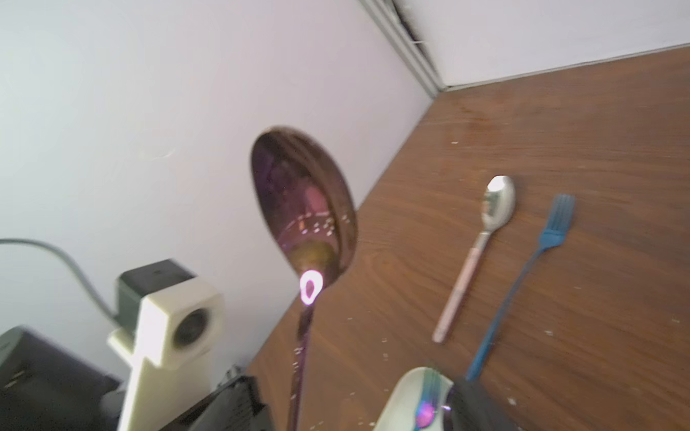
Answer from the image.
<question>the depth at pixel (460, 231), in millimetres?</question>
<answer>approx. 456 millimetres</answer>
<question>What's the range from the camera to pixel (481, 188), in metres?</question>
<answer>approx. 0.472 metres</answer>
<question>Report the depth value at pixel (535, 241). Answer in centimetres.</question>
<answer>approx. 37.2 centimetres</answer>
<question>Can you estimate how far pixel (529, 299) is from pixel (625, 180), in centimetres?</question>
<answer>approx. 14.1 centimetres</answer>
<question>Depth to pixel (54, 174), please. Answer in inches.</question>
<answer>approx. 21.3 inches</answer>
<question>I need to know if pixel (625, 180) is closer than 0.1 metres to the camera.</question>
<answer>no</answer>
